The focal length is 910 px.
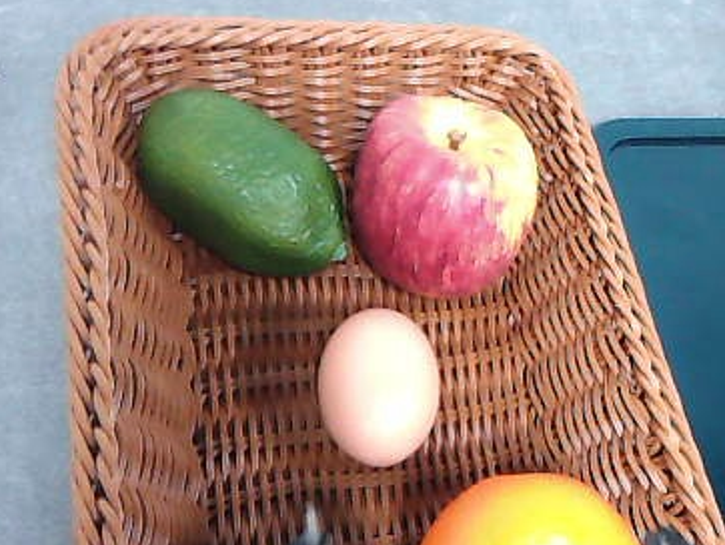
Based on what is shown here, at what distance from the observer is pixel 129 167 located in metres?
0.357

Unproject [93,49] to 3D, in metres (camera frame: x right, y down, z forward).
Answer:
(-0.095, -0.079, 0.353)

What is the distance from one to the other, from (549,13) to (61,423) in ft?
1.056

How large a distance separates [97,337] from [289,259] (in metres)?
0.080

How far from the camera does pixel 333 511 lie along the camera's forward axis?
32.9 cm

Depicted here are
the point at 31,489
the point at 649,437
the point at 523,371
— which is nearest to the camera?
the point at 649,437

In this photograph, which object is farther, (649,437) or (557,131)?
(557,131)

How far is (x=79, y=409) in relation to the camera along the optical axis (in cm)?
28.3

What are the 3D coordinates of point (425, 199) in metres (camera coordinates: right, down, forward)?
(0.022, -0.026, 0.324)

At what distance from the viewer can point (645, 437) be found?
0.307 meters

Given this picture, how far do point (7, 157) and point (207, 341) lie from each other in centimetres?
12.0

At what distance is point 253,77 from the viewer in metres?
0.376

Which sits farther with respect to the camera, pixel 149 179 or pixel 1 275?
pixel 1 275

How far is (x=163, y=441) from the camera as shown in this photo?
310mm

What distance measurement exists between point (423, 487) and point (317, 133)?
15.6 centimetres

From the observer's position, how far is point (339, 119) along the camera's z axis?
1.293 ft

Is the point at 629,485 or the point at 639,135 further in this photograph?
the point at 639,135

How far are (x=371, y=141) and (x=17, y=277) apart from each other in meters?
0.147

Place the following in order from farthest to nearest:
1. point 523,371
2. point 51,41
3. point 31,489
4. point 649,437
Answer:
point 51,41 → point 523,371 → point 31,489 → point 649,437

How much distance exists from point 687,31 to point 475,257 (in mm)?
254

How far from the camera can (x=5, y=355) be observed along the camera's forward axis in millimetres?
357

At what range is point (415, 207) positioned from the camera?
0.327m

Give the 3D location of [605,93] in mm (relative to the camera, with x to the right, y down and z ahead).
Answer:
(126, -94, 469)
